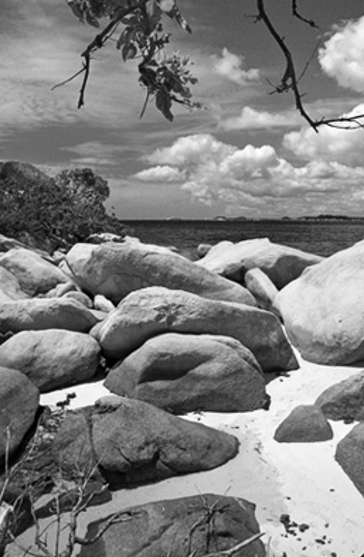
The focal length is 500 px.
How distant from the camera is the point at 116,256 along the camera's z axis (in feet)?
37.0

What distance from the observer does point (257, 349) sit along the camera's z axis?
884cm

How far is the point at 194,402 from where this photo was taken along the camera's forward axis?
7.44m

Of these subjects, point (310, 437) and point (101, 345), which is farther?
point (101, 345)

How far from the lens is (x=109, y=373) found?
8243 mm

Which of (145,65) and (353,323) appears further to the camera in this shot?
(353,323)

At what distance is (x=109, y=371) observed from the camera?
8.66 meters

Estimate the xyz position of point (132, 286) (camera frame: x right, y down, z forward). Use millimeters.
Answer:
(-1111, 156, 11438)

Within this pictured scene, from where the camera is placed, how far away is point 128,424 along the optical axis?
620 cm

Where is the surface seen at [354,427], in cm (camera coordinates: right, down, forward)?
(215, 184, 630)

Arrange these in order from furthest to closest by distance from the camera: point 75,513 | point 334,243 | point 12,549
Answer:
point 334,243 > point 12,549 > point 75,513

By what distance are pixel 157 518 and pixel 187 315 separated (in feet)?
13.1

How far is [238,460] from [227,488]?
60cm

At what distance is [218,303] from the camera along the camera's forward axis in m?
8.76

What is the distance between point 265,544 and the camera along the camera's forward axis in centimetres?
477

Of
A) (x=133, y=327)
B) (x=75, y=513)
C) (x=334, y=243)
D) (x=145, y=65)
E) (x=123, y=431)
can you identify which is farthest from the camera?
(x=334, y=243)

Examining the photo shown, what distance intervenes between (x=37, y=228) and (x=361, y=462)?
2159 centimetres

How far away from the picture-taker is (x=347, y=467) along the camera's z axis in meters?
5.81

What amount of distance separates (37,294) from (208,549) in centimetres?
974

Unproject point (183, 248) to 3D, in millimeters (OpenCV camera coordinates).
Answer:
(149, -2628, 42242)

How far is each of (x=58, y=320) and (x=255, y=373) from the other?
383 centimetres

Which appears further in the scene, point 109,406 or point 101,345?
point 101,345

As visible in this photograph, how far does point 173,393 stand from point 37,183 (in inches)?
956
